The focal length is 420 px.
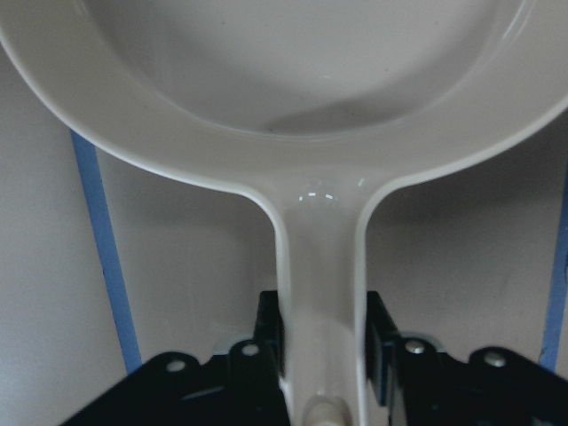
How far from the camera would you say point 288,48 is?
7.15 inches

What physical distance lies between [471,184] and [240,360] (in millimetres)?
155

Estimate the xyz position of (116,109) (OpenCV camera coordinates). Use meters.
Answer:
(-0.067, -0.039, 0.160)

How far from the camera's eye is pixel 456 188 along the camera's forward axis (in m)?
0.209

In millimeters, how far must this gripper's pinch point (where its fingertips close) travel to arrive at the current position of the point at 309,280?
17

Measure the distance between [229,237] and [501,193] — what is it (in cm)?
14.0

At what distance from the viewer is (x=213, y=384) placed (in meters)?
0.103

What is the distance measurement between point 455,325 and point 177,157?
17.8cm

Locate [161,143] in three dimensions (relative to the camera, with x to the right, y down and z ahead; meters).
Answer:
(-0.049, -0.026, 0.157)

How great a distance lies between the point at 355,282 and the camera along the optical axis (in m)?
0.143

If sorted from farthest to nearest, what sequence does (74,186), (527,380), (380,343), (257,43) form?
1. (74,186)
2. (257,43)
3. (380,343)
4. (527,380)

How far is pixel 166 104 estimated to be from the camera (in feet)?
0.609

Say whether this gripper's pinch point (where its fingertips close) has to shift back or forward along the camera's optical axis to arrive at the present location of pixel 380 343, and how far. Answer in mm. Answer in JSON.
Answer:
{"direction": "back", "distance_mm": 36}

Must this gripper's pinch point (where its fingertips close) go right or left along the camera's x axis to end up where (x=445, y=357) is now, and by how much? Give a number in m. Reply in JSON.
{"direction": "right", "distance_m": 0.028}

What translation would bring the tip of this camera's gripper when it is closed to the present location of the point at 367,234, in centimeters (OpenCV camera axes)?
(2.8, -2.7, 5.6)

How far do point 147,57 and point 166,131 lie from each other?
0.037 meters

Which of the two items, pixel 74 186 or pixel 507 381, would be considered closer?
pixel 507 381

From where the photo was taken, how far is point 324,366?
0.149m

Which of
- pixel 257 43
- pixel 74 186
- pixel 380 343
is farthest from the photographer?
pixel 74 186

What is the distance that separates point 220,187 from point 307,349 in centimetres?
6.5

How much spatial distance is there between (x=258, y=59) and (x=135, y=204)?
0.094 metres

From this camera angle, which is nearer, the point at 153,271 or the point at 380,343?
the point at 380,343

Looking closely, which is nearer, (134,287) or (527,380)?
(527,380)

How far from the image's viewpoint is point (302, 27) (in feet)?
0.587

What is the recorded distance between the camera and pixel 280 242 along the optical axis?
14.6cm

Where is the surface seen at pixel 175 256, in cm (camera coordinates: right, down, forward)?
(-6.0, 2.3, 21.7)

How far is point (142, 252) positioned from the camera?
0.216 metres
